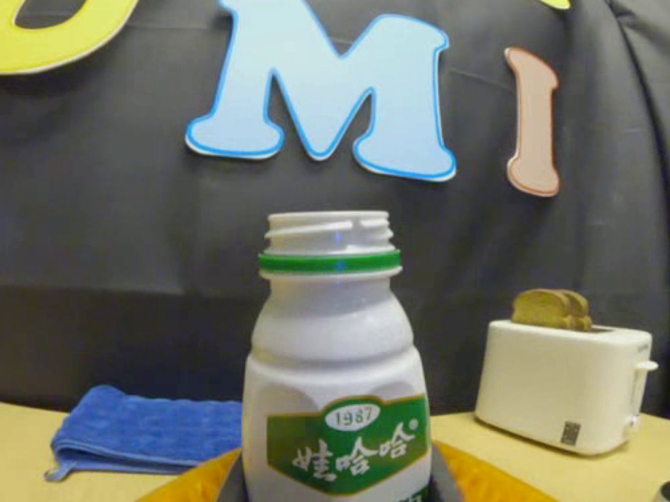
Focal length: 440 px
For this photo, is the spot at (327,115) or the spot at (509,182) closer to the camera?
A: the spot at (509,182)
B: the spot at (327,115)
-> B
For this photo, is the spot at (160,105) or the spot at (324,364) closer to the camera?
A: the spot at (160,105)
B: the spot at (324,364)
-> B
For this photo, is the spot at (438,220) or the spot at (69,329) closer to the camera?
A: the spot at (69,329)
B: the spot at (438,220)
-> A
